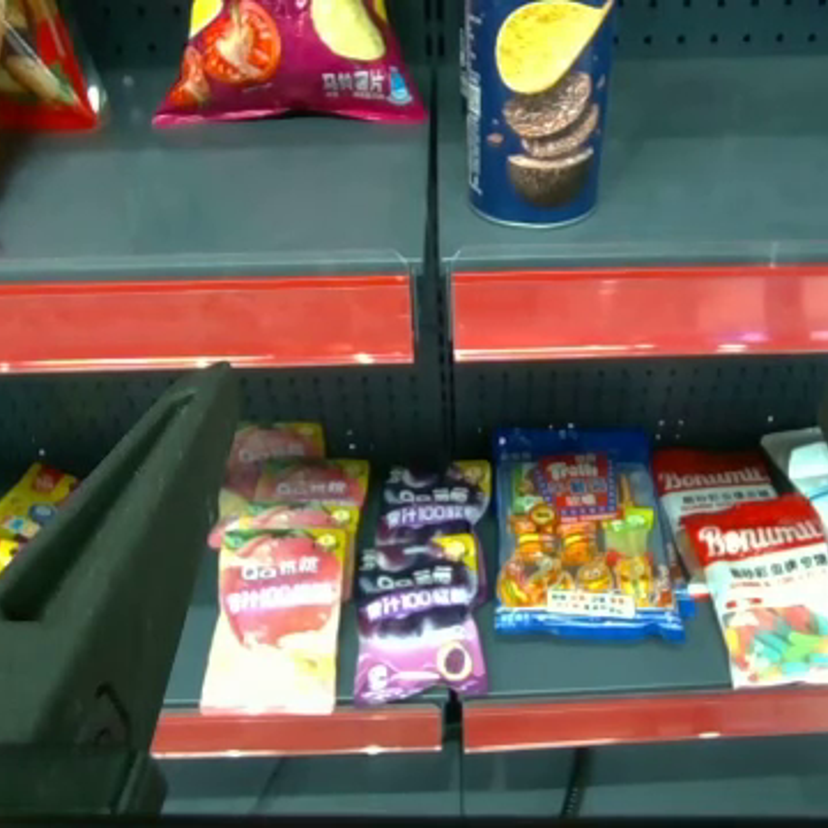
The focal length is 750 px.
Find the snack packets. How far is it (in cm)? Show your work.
Pixel: (573, 541)
Edge pixels: (500, 534), (661, 534)
Size in pixels = 661 - 500 = 161 px
Actual size ≈ 15.1 cm
Distance from the camera = focal length * actual size / size in pixels = 750 * 15.1 / 161 = 70.3 cm
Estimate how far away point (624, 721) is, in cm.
62.8
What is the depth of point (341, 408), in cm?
76.4
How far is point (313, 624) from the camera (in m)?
0.636
